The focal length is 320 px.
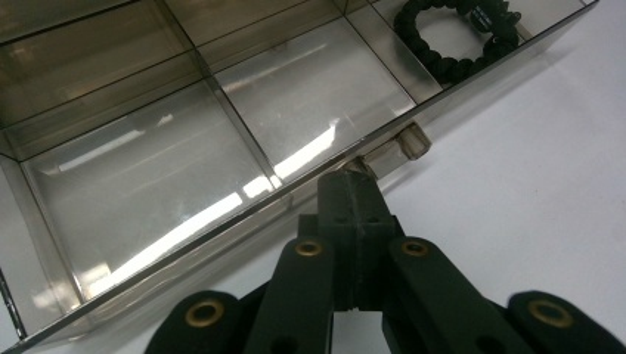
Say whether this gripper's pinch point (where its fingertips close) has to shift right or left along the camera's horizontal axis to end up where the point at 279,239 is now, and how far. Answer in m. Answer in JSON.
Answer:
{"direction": "left", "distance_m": 0.021}

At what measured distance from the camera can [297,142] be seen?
0.433ft

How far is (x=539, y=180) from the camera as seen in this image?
0.448 ft

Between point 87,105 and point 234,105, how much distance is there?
58mm

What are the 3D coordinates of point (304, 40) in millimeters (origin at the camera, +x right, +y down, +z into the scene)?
(-4, -64, 149)

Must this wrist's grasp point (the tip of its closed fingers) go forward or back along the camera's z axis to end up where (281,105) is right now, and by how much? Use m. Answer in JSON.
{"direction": "forward", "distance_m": 0.023}

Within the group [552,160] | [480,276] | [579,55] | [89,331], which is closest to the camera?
[89,331]

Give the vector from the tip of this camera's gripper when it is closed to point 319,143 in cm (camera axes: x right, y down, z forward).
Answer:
(-0.7, -2.1, 1.9)

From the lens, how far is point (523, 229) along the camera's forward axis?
0.128 meters

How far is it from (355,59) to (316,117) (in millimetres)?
36

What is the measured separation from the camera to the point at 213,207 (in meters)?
0.120

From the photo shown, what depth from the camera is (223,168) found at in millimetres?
125

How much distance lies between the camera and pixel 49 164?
119 millimetres

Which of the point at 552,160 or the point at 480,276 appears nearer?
the point at 480,276

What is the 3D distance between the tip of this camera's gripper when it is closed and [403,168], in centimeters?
3.5

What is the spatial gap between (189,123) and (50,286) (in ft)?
0.241

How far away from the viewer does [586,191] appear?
5.39 inches

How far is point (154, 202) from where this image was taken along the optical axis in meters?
0.118

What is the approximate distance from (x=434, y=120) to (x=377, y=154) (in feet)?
0.163

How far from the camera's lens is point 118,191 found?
11.8 cm

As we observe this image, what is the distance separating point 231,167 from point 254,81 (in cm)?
4.1

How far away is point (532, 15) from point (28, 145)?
24.3 centimetres

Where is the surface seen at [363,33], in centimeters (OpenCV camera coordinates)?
(2.4, -7.0, 15.4)

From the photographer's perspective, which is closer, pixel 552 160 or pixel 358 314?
pixel 358 314

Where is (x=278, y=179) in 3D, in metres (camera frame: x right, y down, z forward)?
(-0.014, 0.001, 0.126)

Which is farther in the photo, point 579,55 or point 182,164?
point 579,55

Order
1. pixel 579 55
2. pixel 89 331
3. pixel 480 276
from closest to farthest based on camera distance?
pixel 89 331
pixel 480 276
pixel 579 55
